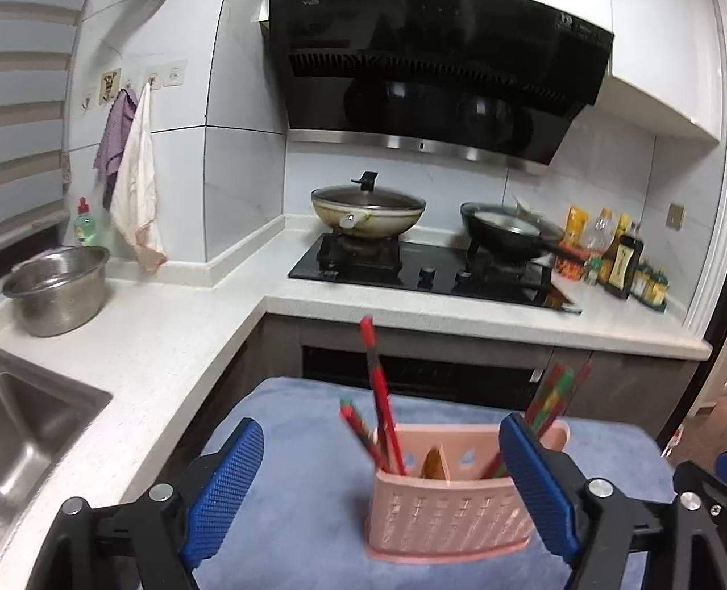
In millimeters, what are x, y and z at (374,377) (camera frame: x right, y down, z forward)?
(9, 65, 268)

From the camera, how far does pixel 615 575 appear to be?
37mm

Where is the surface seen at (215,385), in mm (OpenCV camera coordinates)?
(-238, 141, 511)

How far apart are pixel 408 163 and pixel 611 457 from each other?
1055 millimetres

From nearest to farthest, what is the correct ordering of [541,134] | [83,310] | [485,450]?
1. [485,450]
2. [83,310]
3. [541,134]

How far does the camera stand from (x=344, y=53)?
762mm

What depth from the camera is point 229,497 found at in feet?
0.27

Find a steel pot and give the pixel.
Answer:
(56,289)

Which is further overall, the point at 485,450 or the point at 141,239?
the point at 141,239

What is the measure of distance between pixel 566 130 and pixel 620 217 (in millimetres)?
368

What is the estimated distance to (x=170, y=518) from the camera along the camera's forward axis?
0.205 feet

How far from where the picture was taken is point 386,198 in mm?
903

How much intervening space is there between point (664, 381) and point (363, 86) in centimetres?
127.4

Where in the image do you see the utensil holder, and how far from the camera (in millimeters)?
(448, 512), 239 millimeters

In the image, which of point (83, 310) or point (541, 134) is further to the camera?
point (541, 134)

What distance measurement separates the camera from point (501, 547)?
10.88 inches

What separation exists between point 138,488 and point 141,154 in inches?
24.66

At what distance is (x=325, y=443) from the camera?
16.96 inches

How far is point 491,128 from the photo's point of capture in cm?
96.0
